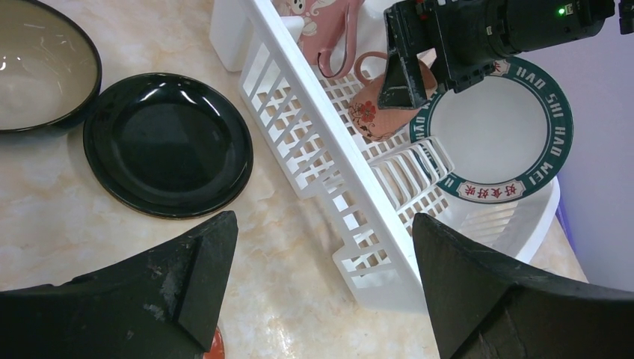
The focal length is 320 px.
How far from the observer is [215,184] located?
32.3cm

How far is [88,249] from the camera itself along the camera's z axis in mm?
263

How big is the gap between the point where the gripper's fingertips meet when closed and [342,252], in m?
0.199

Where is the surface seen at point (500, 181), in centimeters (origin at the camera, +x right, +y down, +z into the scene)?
(24.3, 0.3, 43.8)

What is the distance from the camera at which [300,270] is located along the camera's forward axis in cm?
34.9

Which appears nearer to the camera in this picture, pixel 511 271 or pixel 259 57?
pixel 511 271

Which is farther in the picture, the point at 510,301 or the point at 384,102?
the point at 384,102

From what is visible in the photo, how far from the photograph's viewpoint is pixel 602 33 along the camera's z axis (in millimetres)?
649

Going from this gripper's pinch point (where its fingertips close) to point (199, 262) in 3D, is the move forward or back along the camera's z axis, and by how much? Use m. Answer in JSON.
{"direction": "back", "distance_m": 0.044}

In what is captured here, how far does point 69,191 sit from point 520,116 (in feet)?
1.604

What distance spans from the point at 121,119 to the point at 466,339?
1.062ft

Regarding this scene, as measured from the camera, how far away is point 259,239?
0.340 m

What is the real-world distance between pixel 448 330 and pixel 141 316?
0.297ft

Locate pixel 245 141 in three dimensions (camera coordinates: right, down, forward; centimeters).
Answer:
(-8.2, -4.0, 34.7)

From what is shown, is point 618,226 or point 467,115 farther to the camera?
point 618,226

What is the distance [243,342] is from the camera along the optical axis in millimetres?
295

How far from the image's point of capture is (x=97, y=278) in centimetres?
7.3

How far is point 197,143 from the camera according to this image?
0.333 m

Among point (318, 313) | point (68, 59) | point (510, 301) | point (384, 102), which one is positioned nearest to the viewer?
point (510, 301)

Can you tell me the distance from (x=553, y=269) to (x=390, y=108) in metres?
0.477

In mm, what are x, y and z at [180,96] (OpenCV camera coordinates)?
(-148, -87, 335)

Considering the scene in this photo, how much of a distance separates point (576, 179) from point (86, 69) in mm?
883

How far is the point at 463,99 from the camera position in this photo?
0.442m

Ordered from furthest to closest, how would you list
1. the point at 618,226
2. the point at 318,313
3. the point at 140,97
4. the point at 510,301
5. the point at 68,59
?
1. the point at 618,226
2. the point at 318,313
3. the point at 140,97
4. the point at 68,59
5. the point at 510,301

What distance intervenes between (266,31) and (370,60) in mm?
258

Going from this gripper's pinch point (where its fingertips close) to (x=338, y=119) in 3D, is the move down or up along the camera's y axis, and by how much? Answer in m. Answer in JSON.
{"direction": "up", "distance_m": 0.067}

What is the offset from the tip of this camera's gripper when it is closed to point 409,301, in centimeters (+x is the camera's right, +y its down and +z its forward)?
(7.4, 8.4, 12.3)
